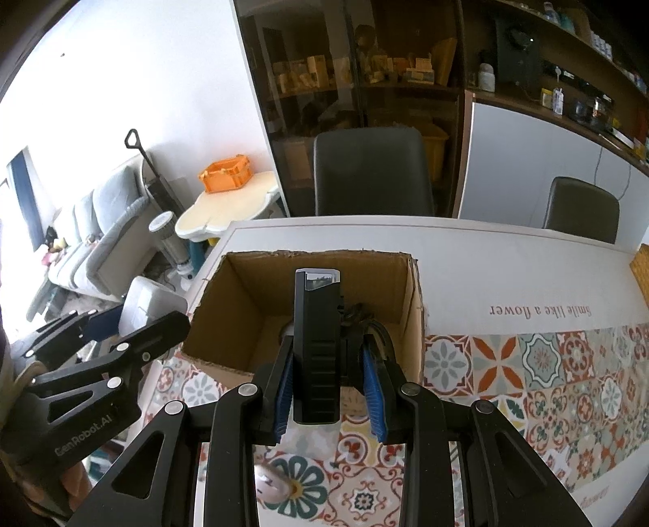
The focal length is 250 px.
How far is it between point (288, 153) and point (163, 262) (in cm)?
146.7

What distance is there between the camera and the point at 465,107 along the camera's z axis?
67.7 centimetres

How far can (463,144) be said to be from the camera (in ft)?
2.59

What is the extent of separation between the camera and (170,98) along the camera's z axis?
1.06 meters

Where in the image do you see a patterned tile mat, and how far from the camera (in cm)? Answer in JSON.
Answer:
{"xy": [527, 373], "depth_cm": 26.9}

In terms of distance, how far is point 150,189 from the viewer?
4.310 feet

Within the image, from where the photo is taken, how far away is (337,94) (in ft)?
2.73

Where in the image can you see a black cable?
(357, 314)

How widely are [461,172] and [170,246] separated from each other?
1.62 meters

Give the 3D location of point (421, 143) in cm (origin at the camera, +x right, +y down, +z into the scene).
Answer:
(30.3, -44.2, 68.9)

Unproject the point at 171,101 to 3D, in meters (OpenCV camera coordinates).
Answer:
(-1.027, -1.161, 1.074)

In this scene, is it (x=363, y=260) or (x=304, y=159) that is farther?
(x=304, y=159)

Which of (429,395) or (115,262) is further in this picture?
(115,262)

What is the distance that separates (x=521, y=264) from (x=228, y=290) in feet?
1.77

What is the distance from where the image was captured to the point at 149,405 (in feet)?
1.04

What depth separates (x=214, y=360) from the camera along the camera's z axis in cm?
27.2

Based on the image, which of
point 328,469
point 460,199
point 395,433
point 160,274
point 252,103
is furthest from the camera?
point 160,274

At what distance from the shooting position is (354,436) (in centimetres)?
27.2

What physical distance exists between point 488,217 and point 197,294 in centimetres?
112.5
